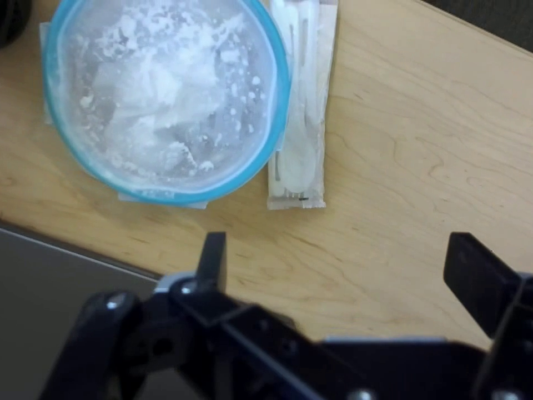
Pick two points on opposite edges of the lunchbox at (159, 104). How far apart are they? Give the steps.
Actual span ≈ 16.1 cm
Opposite edges: (46, 104), (288, 104)
Span in pixels = 288 - 46 = 242 px
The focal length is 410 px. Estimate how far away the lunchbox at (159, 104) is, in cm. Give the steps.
Depth = focal length × actual span / span in pixels = 410 × 16.1 / 242 = 27.3 cm
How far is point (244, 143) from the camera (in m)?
0.288
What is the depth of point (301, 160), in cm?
35.5
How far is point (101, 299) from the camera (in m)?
0.107
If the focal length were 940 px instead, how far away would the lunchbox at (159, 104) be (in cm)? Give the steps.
Depth = focal length × actual span / span in pixels = 940 × 16.1 / 242 = 62.5 cm
